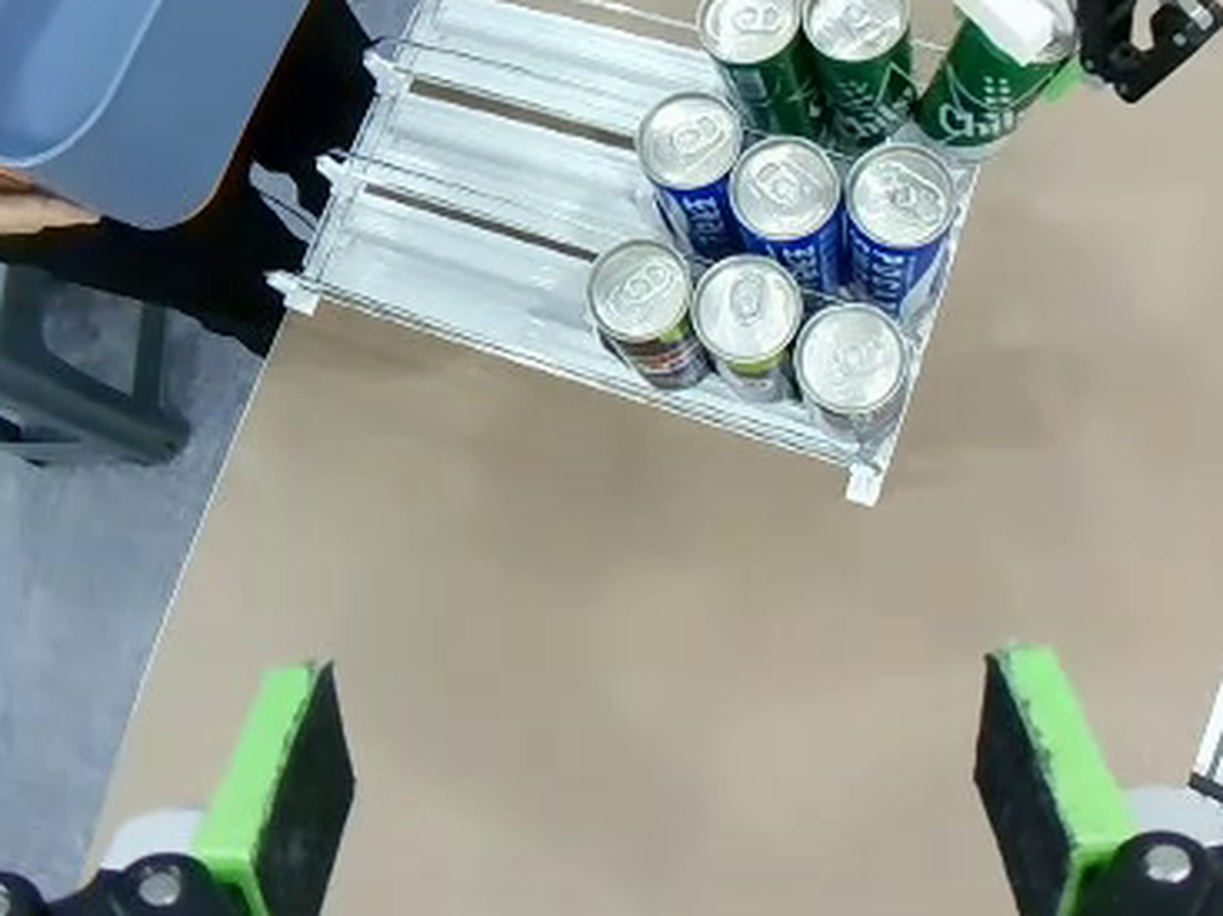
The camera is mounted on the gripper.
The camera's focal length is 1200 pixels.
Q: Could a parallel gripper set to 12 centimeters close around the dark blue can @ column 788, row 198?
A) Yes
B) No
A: A
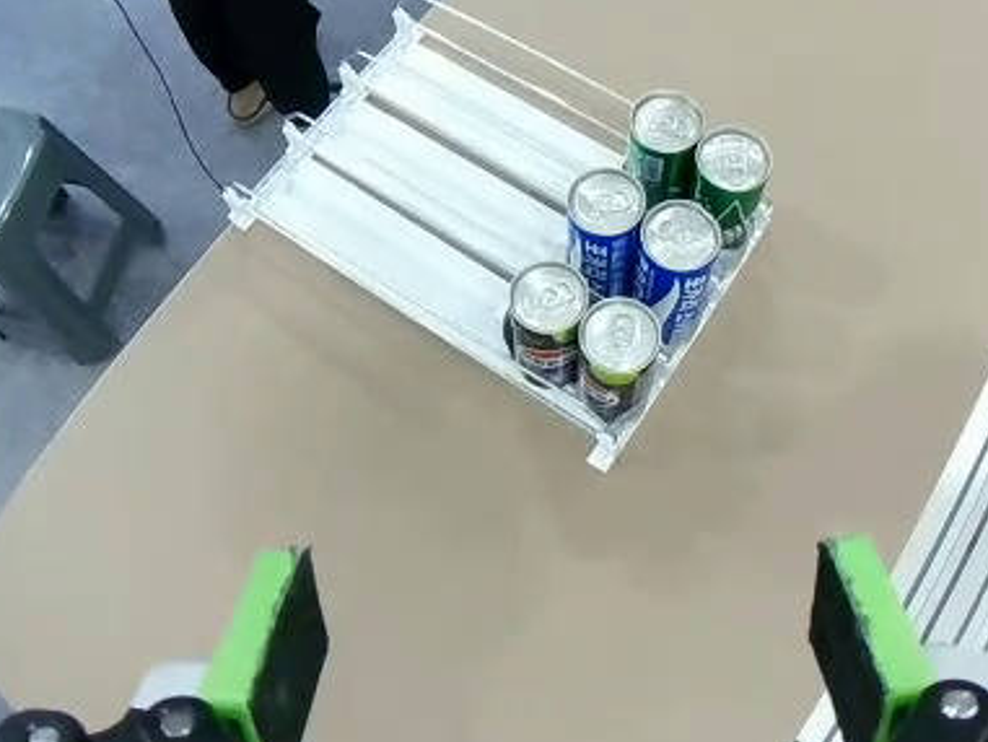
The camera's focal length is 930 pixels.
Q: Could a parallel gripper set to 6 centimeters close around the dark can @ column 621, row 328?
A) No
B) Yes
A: B
